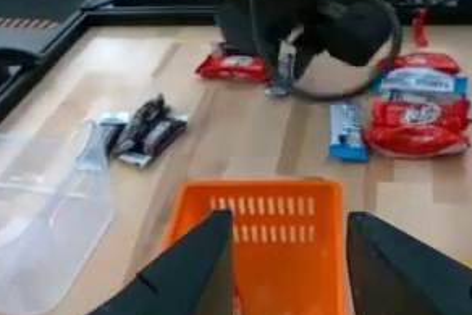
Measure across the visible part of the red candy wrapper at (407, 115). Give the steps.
True size ~ 8.4 cm
Edges: (372, 115), (469, 115)
Apparent size = 469 - 372 = 97 px
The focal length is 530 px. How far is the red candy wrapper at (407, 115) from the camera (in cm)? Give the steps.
Distance = focal length * true size / apparent size = 530 * 8.4 / 97 = 45.9 cm
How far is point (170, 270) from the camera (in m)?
0.076
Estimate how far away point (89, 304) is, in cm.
37.3
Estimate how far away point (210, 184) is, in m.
0.373
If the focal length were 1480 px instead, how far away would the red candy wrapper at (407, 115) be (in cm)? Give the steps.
Distance = focal length * true size / apparent size = 1480 * 8.4 / 97 = 128.2 cm
